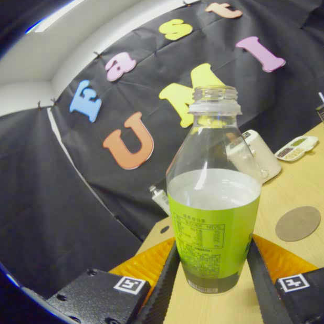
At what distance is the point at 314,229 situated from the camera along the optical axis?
6.99 inches

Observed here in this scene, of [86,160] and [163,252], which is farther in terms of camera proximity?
[86,160]

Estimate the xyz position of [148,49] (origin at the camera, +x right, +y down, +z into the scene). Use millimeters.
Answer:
(-158, -789, 825)

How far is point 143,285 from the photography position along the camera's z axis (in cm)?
6.6

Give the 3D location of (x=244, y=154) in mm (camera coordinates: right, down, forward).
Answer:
(48, -6, 90)

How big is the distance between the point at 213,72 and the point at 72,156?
105.2 cm

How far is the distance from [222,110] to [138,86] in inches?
37.72

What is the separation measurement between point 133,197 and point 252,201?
92.4 centimetres

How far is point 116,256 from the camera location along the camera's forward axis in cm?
87.2

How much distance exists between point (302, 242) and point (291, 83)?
2.804 feet

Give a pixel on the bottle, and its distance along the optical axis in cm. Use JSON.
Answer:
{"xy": [213, 197], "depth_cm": 8.5}

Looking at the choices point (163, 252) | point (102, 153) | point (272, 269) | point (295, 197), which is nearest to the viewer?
point (272, 269)

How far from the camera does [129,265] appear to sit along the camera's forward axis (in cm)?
9.5

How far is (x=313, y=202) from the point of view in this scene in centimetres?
23.7

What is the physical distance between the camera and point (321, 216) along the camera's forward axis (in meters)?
0.190

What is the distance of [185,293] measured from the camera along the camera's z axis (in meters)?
0.241

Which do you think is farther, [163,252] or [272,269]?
[163,252]

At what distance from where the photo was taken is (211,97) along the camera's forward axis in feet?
0.303
